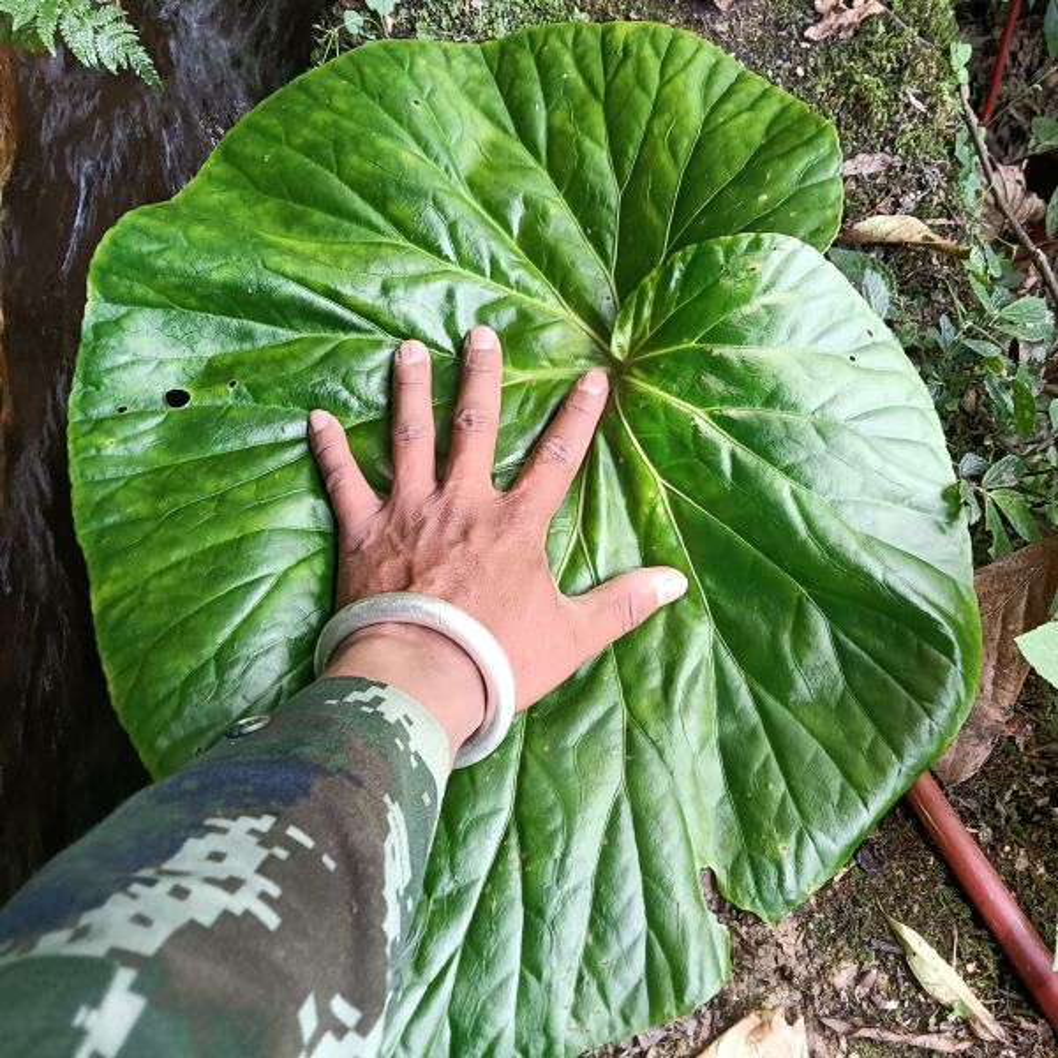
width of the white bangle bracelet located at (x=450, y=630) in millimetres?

70 mm

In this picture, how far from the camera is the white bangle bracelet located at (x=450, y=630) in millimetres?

538 mm

